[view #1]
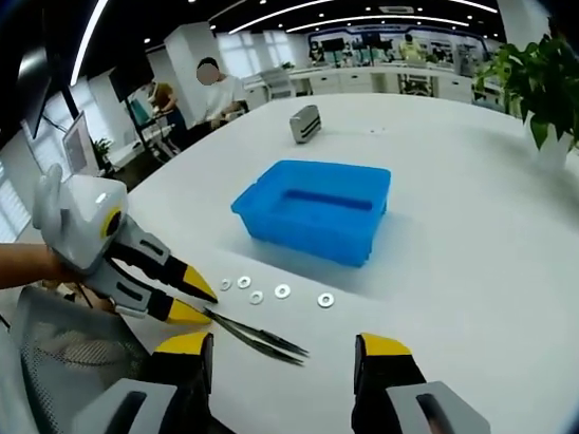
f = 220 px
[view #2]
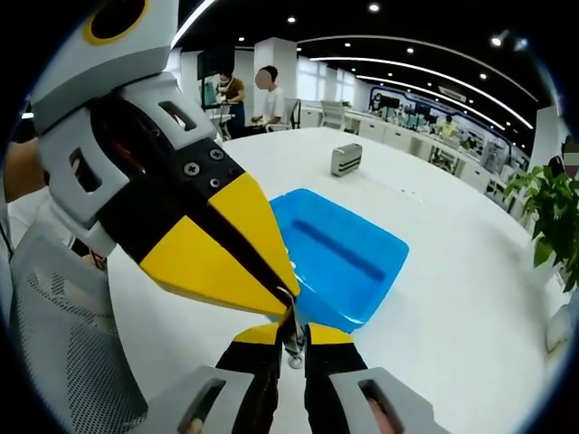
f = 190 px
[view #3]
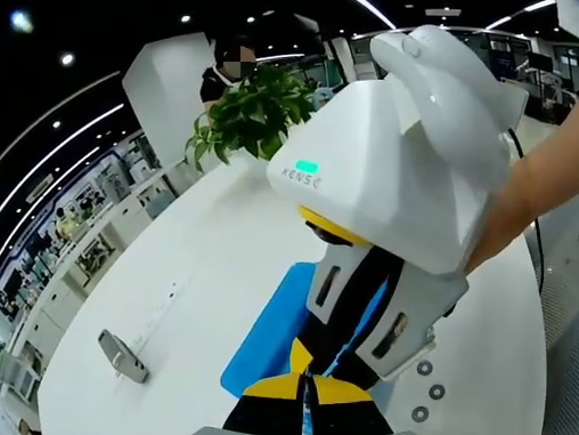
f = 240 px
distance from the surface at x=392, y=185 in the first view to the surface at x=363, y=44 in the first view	5211 mm
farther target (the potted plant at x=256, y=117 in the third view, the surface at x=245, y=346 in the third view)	The potted plant at x=256, y=117 in the third view
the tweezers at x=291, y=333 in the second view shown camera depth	86 mm
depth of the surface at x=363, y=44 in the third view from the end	3602 mm
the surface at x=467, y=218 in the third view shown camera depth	57 mm
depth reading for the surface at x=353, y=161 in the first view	396 mm
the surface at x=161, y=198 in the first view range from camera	481 mm
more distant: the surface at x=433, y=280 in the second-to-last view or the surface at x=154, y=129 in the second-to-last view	The surface at x=433, y=280 in the second-to-last view
